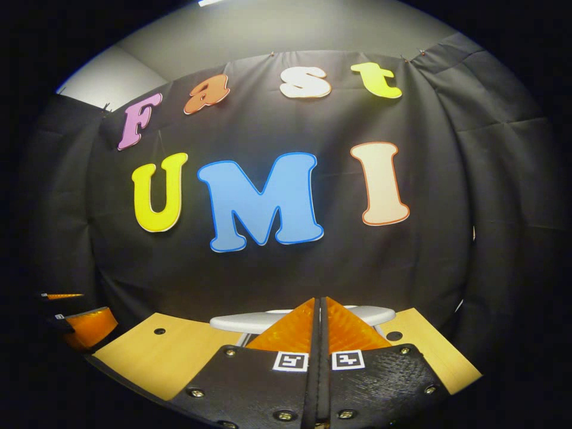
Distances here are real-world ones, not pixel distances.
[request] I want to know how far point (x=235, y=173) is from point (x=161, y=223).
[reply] 33.3 cm.
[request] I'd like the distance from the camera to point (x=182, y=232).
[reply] 56.0 cm.
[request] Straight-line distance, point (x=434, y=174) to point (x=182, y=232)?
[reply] 90.2 cm.
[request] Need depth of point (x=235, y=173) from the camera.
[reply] 54.6 cm.
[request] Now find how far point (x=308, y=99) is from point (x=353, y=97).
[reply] 17.0 cm.
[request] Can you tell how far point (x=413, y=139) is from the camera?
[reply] 53.5 cm.
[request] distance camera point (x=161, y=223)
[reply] 55.8 cm.
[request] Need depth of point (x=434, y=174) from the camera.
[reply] 51.7 cm.
